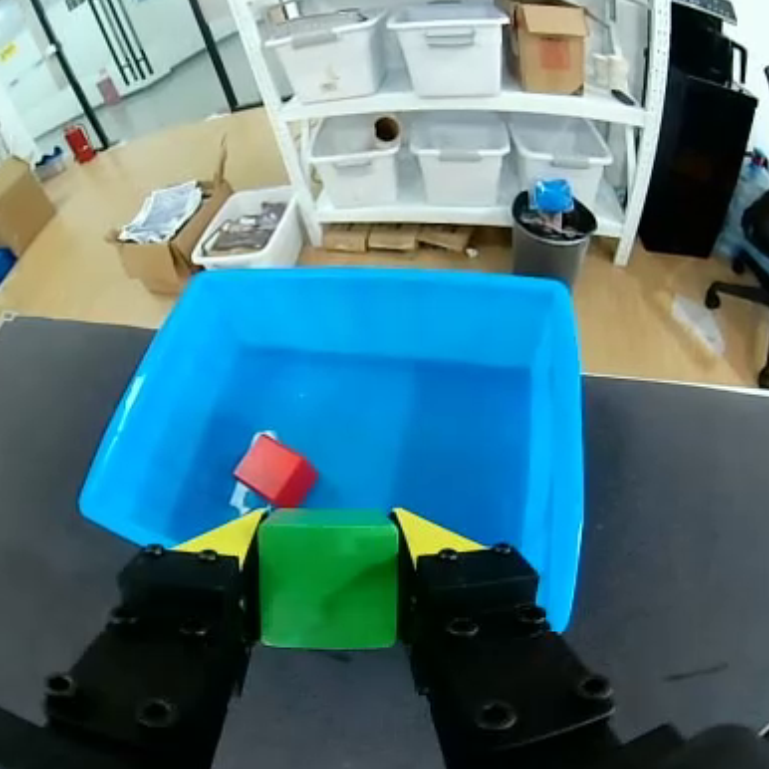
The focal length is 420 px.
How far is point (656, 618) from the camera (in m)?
0.142
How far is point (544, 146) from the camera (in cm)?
110.5
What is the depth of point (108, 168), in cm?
266.8
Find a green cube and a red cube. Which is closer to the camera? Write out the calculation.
Green cube: pixel (327, 578), depth: about 9.0 cm
Red cube: pixel (273, 473), depth: about 20.9 cm
Depths: 9.0 < 20.9
Closer to the camera: green cube
